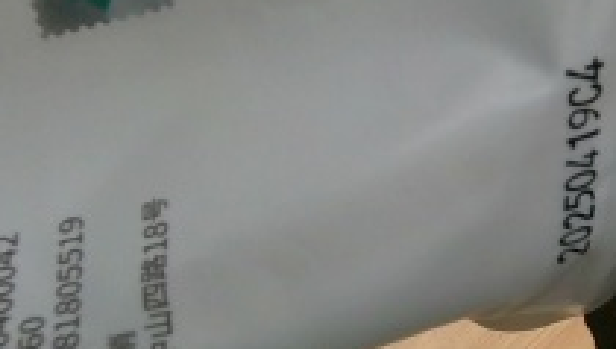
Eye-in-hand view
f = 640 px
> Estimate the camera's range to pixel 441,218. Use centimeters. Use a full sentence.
From the lens, pixel 441,218 is about 6.0 cm away.
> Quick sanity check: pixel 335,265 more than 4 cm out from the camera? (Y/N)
Y
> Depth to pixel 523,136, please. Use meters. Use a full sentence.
From the lens, pixel 523,136 is about 0.057 m away.
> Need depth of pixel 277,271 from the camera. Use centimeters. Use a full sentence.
From the lens, pixel 277,271 is about 6.2 cm away.
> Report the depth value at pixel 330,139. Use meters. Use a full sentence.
Pixel 330,139 has a depth from the camera of 0.061 m.
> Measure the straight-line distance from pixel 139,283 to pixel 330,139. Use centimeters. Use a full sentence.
The Euclidean distance from pixel 139,283 to pixel 330,139 measures 2.3 cm.
